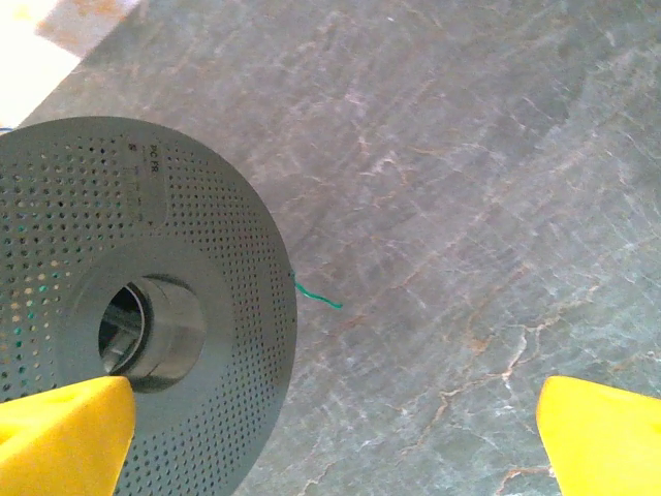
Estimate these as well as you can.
Prompt: Nearer to camera: the spot at pixel (x=286, y=316), or the spot at pixel (x=134, y=50)?
Response: Should be the spot at pixel (x=286, y=316).

Prompt: What's the depth to the spot at pixel (x=177, y=273)? No need to be exact.
Response: It's 20 centimeters away.

Prompt: Where along the depth axis is the spot at pixel (x=257, y=323), counting from the camera? No need to be exact.
Response: Somewhere near 24 centimeters.

Prompt: Length of the straight line joining the spot at pixel (x=32, y=304) and the spot at pixel (x=177, y=273)? No need to be exact.
Response: About 6 centimeters, straight-line.

Prompt: What's the z-distance of the spot at pixel (x=32, y=304) from the camera? No need to be exact.
Response: Depth: 15 centimeters.

